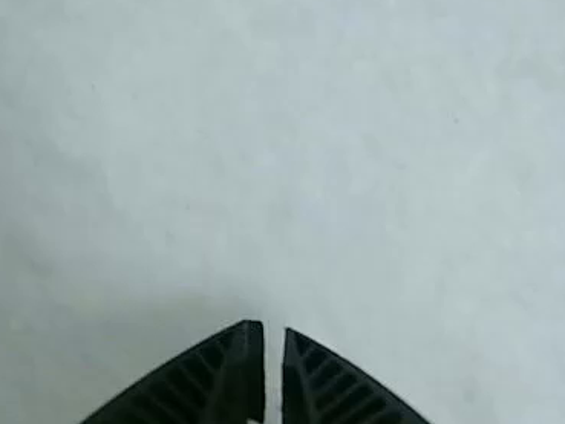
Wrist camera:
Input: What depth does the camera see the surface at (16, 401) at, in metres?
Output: 0.137 m
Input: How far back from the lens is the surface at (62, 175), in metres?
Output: 0.145 m
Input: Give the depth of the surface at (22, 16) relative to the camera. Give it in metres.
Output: 0.153 m
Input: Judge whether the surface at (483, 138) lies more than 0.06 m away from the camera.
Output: Yes
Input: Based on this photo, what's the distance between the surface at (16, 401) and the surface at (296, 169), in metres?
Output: 0.073 m
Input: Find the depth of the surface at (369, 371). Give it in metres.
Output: 0.137 m
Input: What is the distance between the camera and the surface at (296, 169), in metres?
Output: 0.142 m
